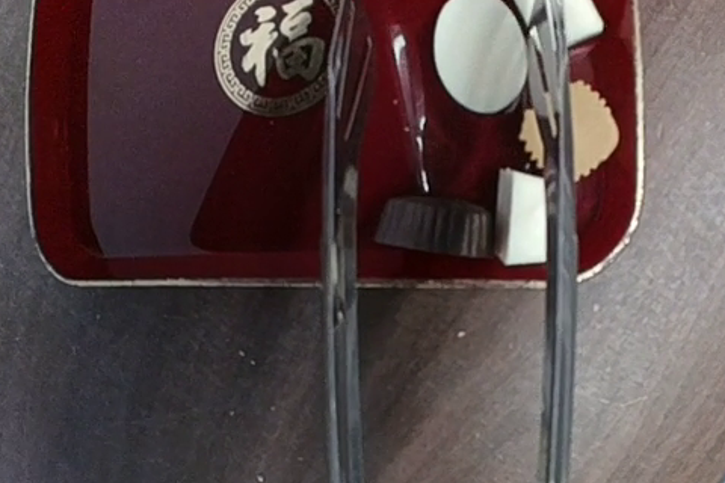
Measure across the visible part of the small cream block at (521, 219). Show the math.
Real size ~ 2.6 cm
Opposite edges: (521, 172), (521, 264)
Size in the image = 264 - 172 = 92 px
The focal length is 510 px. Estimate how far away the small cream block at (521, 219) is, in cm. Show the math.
Distance = focal length * real size / size in the image = 510 * 2.6 / 92 = 14.4 cm
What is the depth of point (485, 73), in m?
0.139
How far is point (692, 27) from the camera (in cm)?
14.2
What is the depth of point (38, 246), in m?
0.170
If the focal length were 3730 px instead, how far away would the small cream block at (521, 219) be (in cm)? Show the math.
Distance = focal length * real size / size in the image = 3730 * 2.6 / 92 = 105.4 cm
